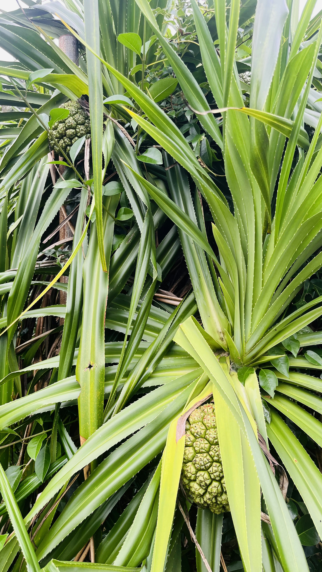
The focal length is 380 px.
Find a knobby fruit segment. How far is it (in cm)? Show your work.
Position in the image: (204, 461)
Edges: (199, 408), (212, 512)
Span in the image = √((212 - 199)² + (512 - 408)²) = 105 px
Physical span ≈ 18.0 cm
Depth = focal length · physical span / span in the image = 380 · 18.0 / 105 = 65.1 cm
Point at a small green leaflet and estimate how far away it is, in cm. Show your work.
Position in the image: (42, 463)
Edges: (39, 480), (46, 444)
Span in the image = √((46 - 39)² + (480 - 444)²) = 37 px
Physical span ≈ 7.2 cm
Depth = focal length · physical span / span in the image = 380 · 7.2 / 37 = 73.9 cm
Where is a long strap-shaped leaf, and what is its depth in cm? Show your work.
Position in the image: (94, 327)
Edges: (87, 437), (105, 197)
Span in the image = √((105 - 87)² + (437 - 197)²) = 241 px
Physical span ≈ 49.0 cm
Depth = focal length · physical span / span in the image = 380 · 49.0 / 241 = 77.3 cm
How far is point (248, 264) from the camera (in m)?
0.784
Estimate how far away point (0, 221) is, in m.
1.028
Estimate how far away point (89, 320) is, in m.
0.808
